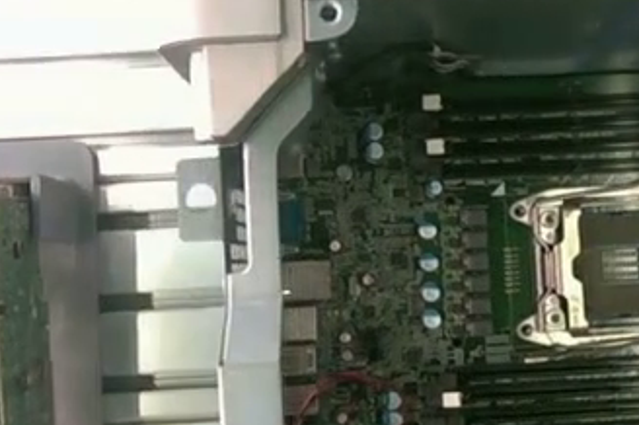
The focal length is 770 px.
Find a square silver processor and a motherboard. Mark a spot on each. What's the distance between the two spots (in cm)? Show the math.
Square silver processor: pixel (622, 260), depth ≈ 36.3 cm
Motherboard: pixel (562, 283), depth ≈ 35.8 cm
Offset in the image plane ≈ 3.2 cm
Depth offset = 36.3 − 35.8 = 0.5 cm
Straight-line distance = √(offset in the image plane² + depth offset²) = √(3.2² + 0.5²) = 3.2 cm
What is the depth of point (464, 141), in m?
0.36
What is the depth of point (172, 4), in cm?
21.5
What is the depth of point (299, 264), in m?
0.33
